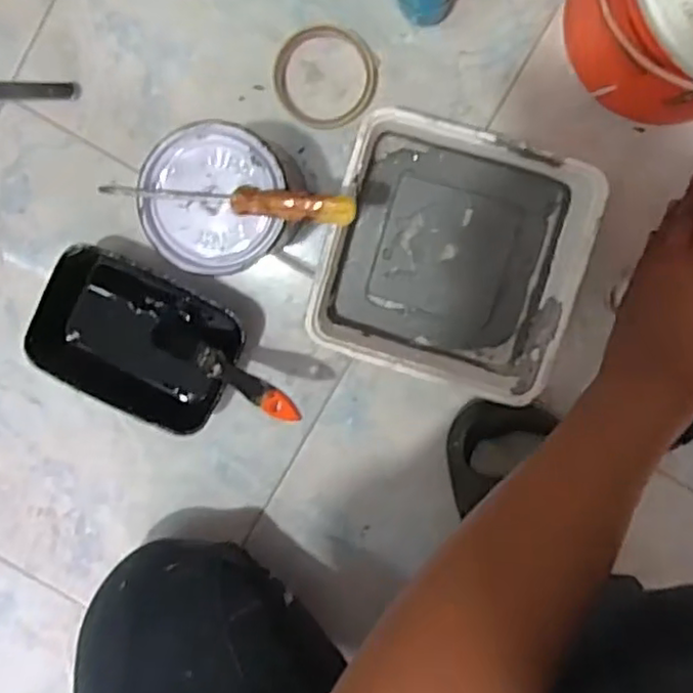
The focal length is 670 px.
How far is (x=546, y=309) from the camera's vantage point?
0.56m

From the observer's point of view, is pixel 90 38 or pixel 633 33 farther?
pixel 90 38

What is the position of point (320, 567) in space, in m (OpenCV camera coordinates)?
(-0.025, 0.202, 0.659)

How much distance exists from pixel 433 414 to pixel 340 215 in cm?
24.2

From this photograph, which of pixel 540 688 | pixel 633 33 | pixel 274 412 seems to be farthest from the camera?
pixel 274 412

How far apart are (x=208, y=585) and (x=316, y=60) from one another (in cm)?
44.0

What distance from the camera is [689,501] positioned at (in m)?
0.62

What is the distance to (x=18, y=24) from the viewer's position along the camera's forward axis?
55.0 cm

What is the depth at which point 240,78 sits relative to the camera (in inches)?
22.13

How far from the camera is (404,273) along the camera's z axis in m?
0.59

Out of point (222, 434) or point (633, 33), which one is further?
point (222, 434)

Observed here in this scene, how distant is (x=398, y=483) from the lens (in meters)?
0.65

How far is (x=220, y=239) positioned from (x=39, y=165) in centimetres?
24.0

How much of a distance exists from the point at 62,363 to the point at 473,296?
14.30 inches

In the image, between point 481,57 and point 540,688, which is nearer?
point 540,688

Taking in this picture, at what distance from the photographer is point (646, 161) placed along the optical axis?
581mm

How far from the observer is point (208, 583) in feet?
1.79

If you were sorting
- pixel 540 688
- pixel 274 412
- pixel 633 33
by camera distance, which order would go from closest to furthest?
pixel 540 688 < pixel 633 33 < pixel 274 412

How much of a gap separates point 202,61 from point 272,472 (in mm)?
381

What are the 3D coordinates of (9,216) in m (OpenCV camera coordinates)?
(-0.312, -0.121, 0.597)

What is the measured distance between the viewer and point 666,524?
61.5 centimetres

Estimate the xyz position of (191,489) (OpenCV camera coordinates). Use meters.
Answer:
(-0.145, 0.130, 0.644)

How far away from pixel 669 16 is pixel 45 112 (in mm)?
502
